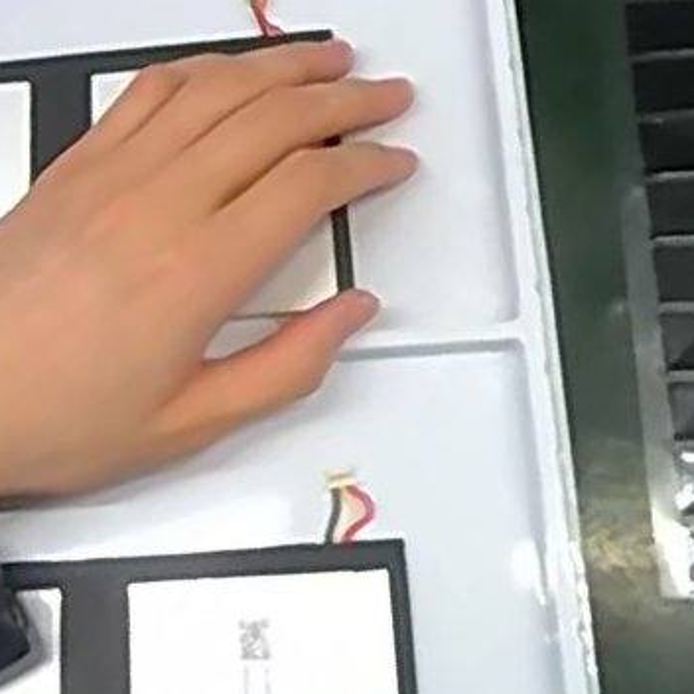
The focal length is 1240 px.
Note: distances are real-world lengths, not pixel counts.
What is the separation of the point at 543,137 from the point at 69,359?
17.5 centimetres

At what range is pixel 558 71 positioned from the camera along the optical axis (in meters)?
0.412

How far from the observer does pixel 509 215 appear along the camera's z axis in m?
0.366

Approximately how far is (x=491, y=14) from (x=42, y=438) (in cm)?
18.9

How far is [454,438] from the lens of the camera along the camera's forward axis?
36.2 centimetres

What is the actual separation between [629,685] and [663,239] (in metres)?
0.138

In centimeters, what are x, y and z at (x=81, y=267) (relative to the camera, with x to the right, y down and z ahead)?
(-6.9, -2.1, 31.8)

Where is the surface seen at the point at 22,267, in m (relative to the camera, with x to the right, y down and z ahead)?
(-0.086, -0.021, 0.323)

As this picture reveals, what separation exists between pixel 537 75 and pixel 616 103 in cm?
2.8

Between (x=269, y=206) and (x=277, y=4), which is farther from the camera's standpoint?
(x=277, y=4)

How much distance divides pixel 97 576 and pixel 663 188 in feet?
0.712

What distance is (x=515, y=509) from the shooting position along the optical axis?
0.360m

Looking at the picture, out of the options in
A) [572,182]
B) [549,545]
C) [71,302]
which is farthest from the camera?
[572,182]

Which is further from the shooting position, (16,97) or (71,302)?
(16,97)

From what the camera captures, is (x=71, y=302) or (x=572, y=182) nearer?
(x=71, y=302)

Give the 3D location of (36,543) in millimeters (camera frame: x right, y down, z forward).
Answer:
(-90, 56, 356)

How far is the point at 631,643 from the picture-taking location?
37.8 cm

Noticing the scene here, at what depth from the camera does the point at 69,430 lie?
32.4 centimetres

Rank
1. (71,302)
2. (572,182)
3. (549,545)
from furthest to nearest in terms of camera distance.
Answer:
(572,182) > (549,545) > (71,302)

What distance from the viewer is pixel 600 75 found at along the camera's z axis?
1.362 feet

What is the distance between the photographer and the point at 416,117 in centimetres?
38.2

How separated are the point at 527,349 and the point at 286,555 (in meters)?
0.090

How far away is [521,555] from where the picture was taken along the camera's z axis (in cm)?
35.8
